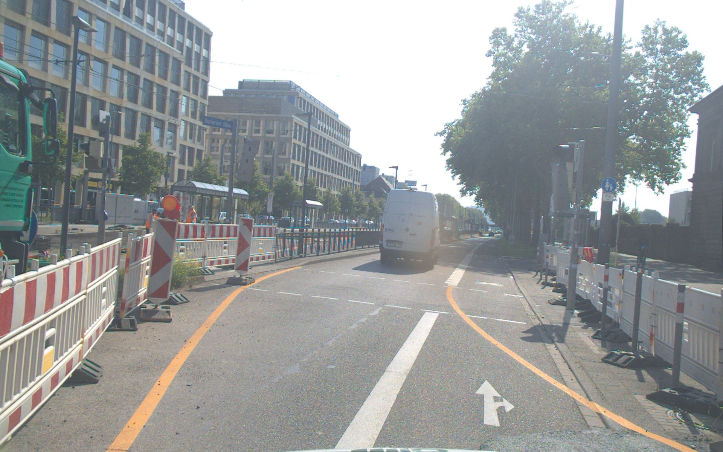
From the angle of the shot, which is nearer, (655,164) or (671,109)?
(671,109)

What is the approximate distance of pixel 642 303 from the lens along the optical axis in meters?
7.96

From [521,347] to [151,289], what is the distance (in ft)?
16.6

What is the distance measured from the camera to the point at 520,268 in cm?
2505

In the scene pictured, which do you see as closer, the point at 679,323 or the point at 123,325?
the point at 679,323

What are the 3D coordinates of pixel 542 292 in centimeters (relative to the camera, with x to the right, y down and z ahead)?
(463, 178, 1613)

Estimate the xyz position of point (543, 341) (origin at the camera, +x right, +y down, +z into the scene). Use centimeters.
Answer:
(257, 166, 886)

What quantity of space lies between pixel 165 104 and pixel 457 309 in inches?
2644

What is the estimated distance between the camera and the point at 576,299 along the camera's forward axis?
13078 millimetres

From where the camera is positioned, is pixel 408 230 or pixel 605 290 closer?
pixel 605 290

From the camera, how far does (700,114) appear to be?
38.8 metres

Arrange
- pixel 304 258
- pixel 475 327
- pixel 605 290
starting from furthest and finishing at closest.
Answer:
1. pixel 304 258
2. pixel 605 290
3. pixel 475 327

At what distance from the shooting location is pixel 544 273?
74.8ft

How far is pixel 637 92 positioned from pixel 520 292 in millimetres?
34828

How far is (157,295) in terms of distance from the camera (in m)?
8.14

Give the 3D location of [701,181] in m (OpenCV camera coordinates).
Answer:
(20.62, -2.38, 37.49)

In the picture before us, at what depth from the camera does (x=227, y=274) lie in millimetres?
12576

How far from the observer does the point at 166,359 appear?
6010 millimetres

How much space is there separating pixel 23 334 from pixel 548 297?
13.3m

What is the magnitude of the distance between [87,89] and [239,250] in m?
53.0

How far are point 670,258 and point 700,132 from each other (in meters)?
8.63

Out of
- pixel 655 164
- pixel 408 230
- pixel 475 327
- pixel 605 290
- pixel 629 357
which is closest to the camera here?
pixel 629 357

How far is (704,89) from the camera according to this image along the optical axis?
41600mm
